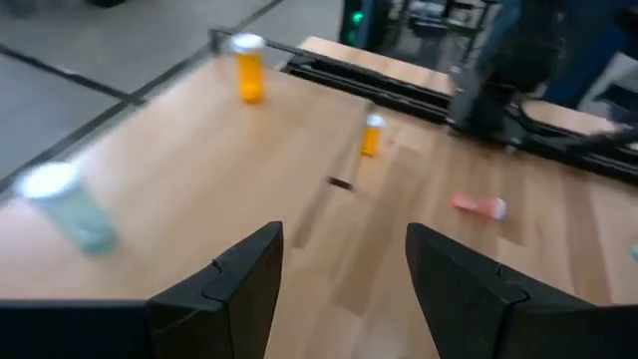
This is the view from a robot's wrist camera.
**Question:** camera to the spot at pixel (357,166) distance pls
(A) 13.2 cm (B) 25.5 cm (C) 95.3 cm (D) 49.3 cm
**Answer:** D

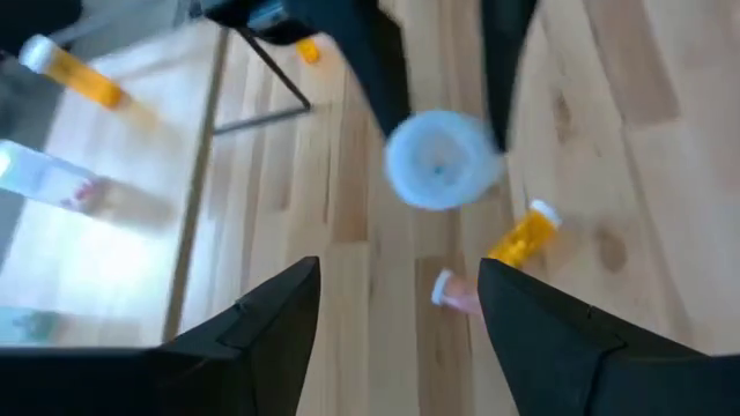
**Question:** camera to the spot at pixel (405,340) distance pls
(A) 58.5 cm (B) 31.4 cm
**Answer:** B

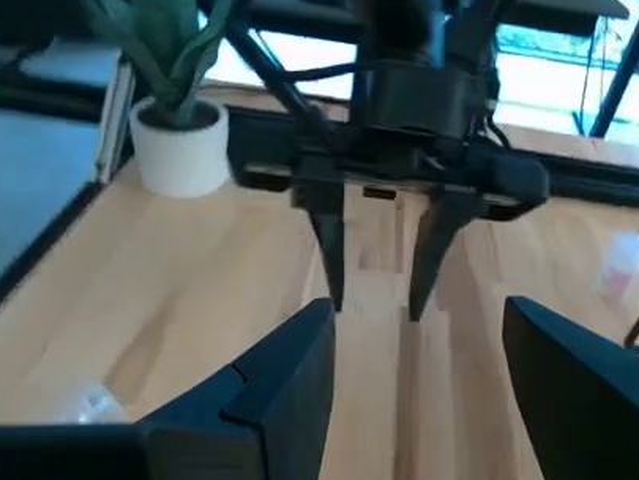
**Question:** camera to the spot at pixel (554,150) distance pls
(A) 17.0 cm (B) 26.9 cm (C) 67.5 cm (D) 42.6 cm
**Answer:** C

